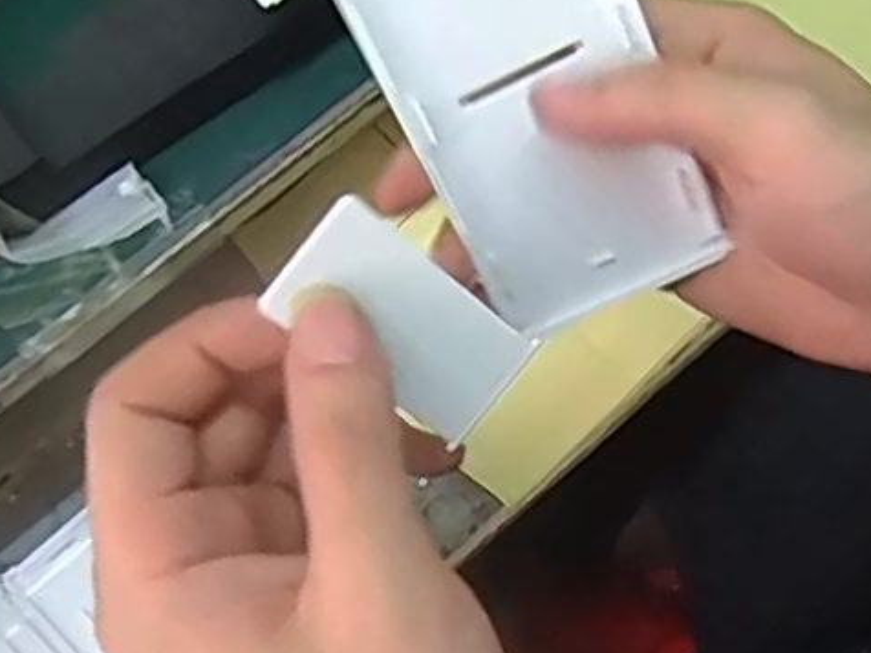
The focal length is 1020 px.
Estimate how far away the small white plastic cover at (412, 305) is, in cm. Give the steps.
Edge pixels: (298, 248), (497, 402)
True size ≈ 5.5 cm
Apparent size = √((497 - 298)² + (402 - 248)²) = 252 px
Depth = focal length · true size / apparent size = 1020 · 5.5 / 252 = 22.3 cm
